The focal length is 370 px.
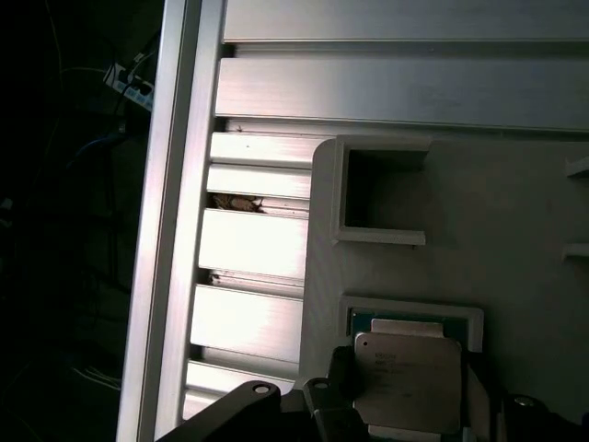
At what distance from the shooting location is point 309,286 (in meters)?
0.163

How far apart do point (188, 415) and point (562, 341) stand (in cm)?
16.8

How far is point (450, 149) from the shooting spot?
155 millimetres

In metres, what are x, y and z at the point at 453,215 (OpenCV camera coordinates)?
(0.067, -0.005, 0.153)

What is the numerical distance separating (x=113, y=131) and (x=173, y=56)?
98.6cm

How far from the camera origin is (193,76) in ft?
0.615

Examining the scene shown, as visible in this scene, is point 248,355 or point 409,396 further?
point 248,355

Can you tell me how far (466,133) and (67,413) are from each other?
128.4cm

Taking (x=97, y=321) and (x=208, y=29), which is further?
(x=97, y=321)

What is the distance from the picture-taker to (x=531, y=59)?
0.155 meters

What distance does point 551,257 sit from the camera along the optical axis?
5.63 inches

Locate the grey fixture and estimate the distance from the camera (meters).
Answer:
(442,213), 0.154 meters

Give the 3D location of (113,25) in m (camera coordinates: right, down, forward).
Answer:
(-0.528, -0.597, 1.064)

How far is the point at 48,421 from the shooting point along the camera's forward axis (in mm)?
1064

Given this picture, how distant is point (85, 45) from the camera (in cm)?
108.5

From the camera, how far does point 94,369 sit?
102.6cm

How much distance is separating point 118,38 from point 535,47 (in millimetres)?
1187
